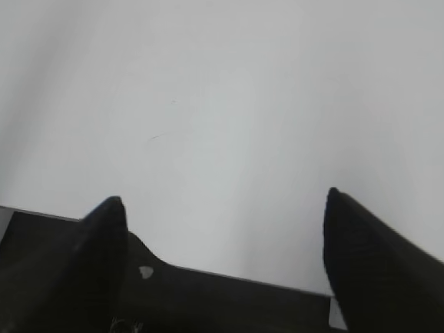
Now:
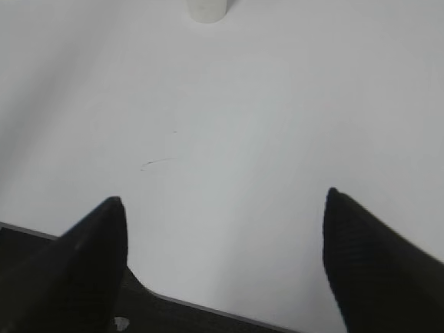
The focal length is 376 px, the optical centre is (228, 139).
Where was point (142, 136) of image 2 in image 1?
[137, 110]
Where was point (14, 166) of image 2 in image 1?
[17, 151]
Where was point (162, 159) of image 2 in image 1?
[160, 133]
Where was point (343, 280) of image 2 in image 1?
on the gripper
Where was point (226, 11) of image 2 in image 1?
out of view
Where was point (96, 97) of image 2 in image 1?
[86, 72]
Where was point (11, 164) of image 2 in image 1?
[13, 150]
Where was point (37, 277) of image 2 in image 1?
on the gripper
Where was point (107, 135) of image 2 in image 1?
[102, 112]
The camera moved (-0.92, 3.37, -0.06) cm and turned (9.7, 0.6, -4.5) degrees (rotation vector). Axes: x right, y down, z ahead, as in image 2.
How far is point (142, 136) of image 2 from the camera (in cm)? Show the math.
In image 1: (137, 110)
Lens distortion: small
Corrected for the turn = (137, 110) rotated by (-9.7, -0.6, 4.5) degrees = (133, 167)
Disparity in y = 167 - 136 = 31 px
Pixels from centre = 167 - 139 = 28 px
Depth = (focal length × move down - pixels from centre × move ahead) / disparity = (376 × 3.37 - 28 × (-0.06)) / 31 = (1267.12 - (-1.68)) / 31 = 1268.8 / 31 = 40.9 cm
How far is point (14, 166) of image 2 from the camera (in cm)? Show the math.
In image 1: (17, 151)
Lens distortion: small
Corrected for the turn = (17, 151) rotated by (-9.7, -0.6, 4.5) degrees = (5, 199)
Disparity in y = 199 - 166 = 33 px
Pixels from centre = 199 - 139 = 60 px
Depth = (focal length × move down - pixels from centre × move ahead) / disparity = (376 × 3.37 - 60 × (-0.06)) / 33 = (1267.12 - (-3.6)) / 33 = 1270.72 / 33 = 38.5 cm
